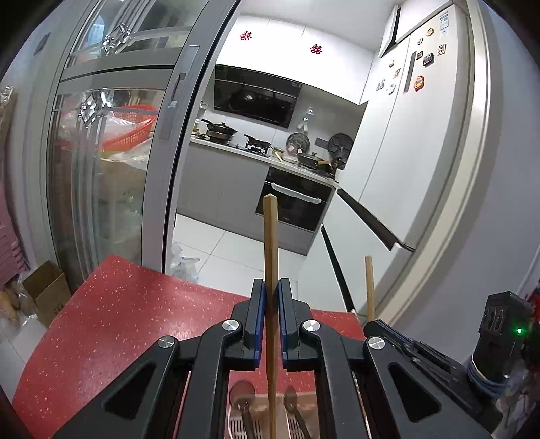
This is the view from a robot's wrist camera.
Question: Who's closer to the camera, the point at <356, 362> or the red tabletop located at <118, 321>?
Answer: The point at <356, 362>.

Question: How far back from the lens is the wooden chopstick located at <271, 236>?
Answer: 4.7 inches.

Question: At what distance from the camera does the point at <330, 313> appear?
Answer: 21.9 inches.

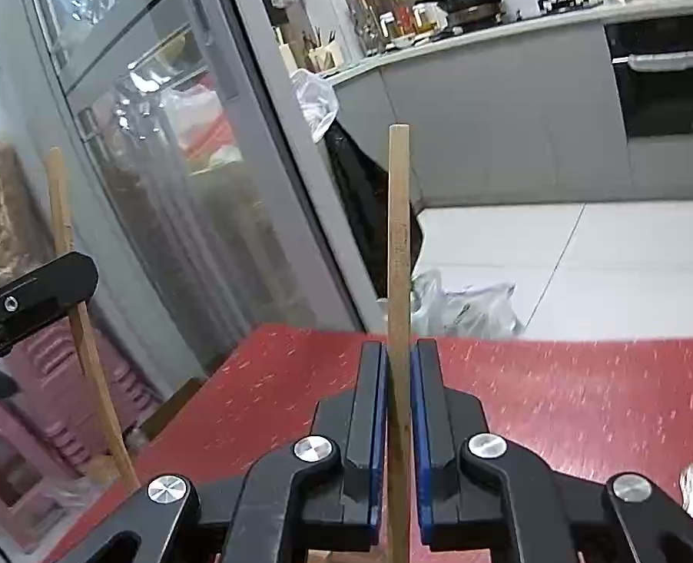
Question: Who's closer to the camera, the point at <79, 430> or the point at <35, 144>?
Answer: The point at <35, 144>.

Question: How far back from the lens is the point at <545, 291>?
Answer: 55.8 inches.

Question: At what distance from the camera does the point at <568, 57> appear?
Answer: 56.4 inches.

